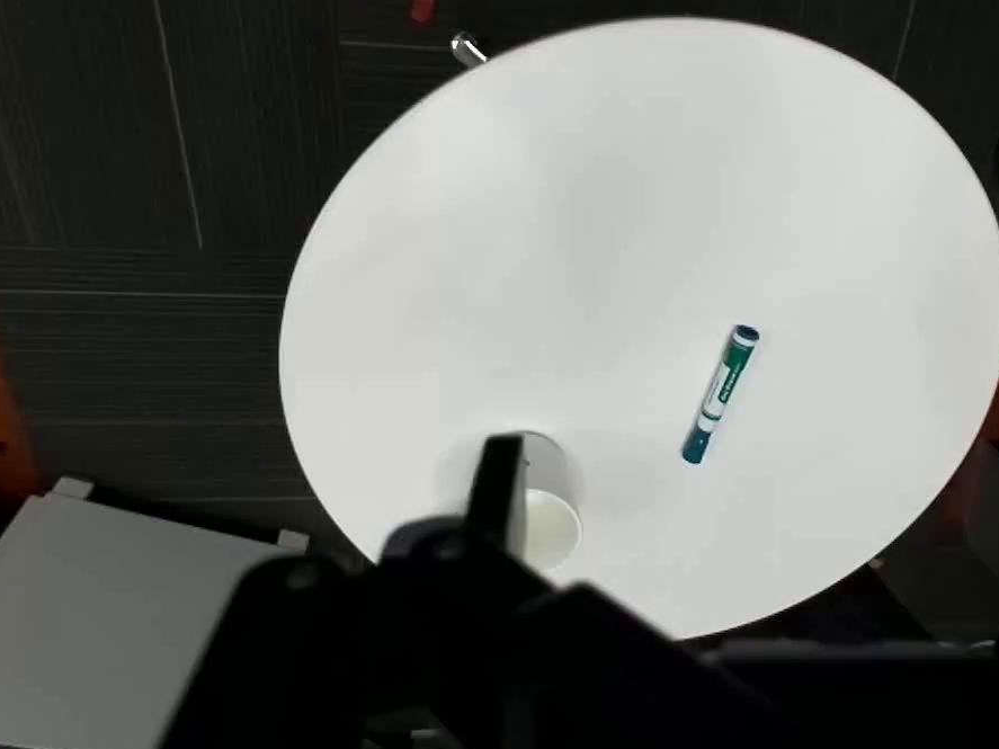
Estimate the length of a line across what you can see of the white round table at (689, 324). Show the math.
Actual size ≈ 57.6 cm
Opposite edges: (312, 228), (990, 401)
Size in the image = sqrt((990 - 312)^2 + (401 - 228)^2) = 700 px
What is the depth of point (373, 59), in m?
1.22
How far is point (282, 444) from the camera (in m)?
1.56
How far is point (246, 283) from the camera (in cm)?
138.6
